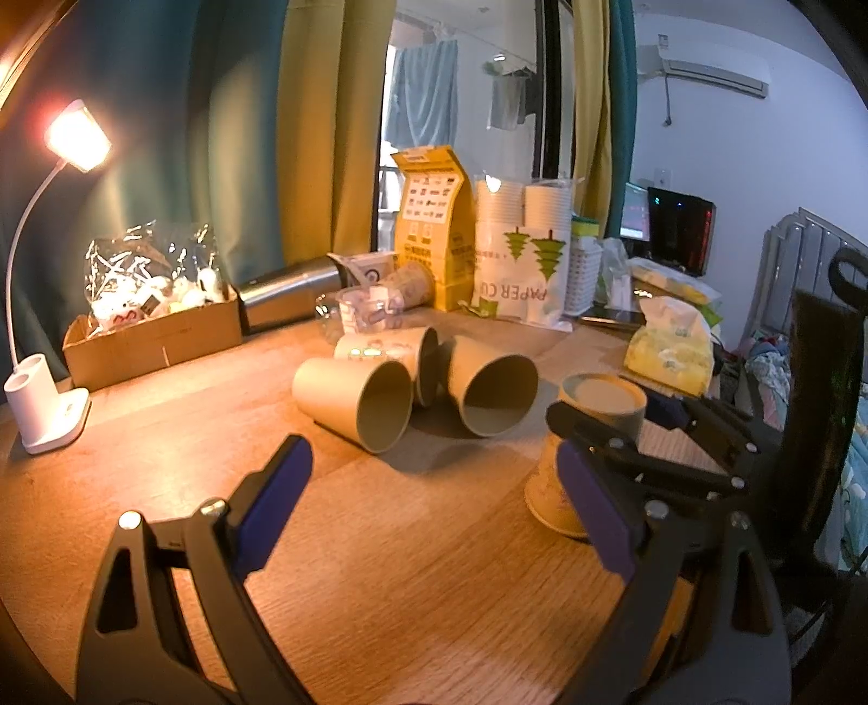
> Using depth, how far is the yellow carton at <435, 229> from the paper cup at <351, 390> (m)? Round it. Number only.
0.35
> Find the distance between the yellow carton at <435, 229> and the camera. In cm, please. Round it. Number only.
48
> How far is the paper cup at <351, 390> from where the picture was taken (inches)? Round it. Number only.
8
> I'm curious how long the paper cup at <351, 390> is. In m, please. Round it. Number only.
0.10
